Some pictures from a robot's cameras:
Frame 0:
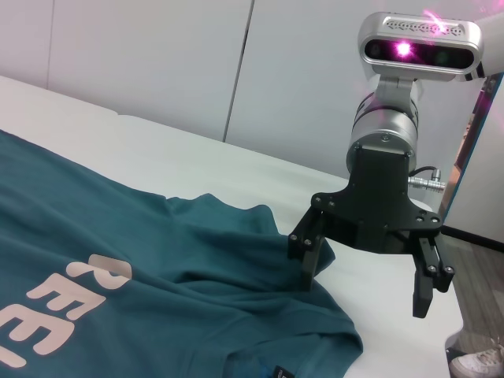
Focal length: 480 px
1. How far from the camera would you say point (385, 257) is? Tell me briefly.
57.1cm.
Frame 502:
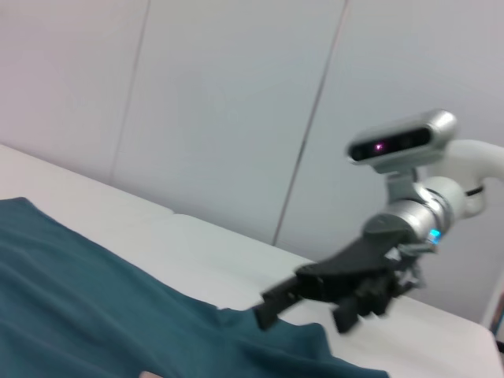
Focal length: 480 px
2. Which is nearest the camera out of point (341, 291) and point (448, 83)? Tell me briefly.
Point (341, 291), it seems.
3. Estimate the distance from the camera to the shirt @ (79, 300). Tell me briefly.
It's roughly 47.4cm from the lens.
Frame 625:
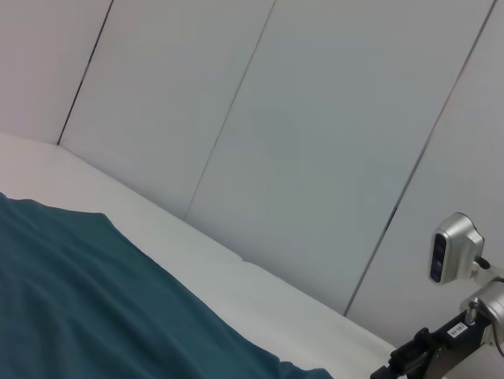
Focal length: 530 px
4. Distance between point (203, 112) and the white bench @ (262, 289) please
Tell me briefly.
Around 41.9cm, point to point.
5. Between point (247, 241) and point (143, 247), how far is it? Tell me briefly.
Estimated: 27.9cm.
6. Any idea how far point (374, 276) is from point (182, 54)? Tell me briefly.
Roughly 59.7cm in a straight line.
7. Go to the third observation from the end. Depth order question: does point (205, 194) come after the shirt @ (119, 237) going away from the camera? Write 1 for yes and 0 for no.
1
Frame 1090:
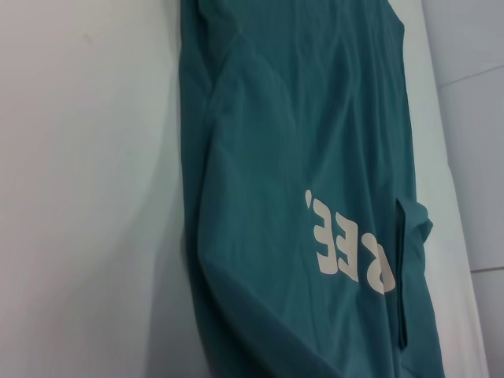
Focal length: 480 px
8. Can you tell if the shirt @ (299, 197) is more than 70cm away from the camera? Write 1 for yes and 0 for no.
0
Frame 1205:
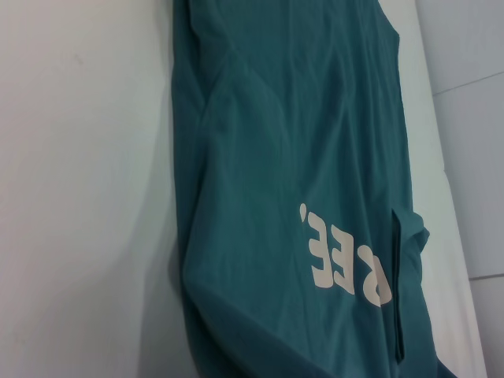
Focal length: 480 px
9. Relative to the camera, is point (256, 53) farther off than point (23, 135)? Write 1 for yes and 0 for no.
1
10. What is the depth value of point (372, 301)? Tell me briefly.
Close to 38.4cm.
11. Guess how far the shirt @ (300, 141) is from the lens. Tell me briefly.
The depth is 36.5cm.
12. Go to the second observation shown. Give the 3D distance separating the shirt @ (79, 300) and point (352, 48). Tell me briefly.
About 62.3cm, straight-line.
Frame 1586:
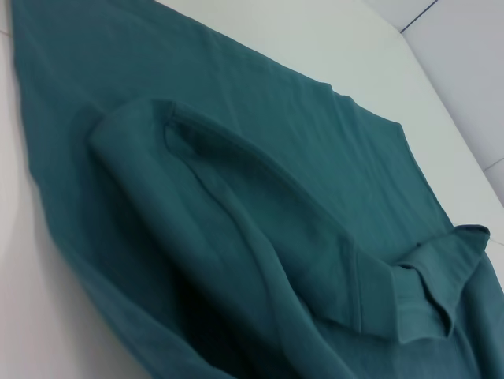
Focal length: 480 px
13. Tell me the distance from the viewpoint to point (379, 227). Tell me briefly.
About 44.3cm.
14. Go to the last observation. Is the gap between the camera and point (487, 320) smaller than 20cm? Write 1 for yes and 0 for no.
0
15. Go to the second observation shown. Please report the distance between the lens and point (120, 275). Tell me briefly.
The depth is 57.5cm.
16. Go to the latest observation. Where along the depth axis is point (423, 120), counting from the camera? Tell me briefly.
The depth is 79.4cm.
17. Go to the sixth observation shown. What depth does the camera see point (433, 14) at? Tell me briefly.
102.5cm or so.
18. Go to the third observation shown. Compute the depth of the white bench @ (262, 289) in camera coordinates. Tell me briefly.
I'd say 85.0cm.
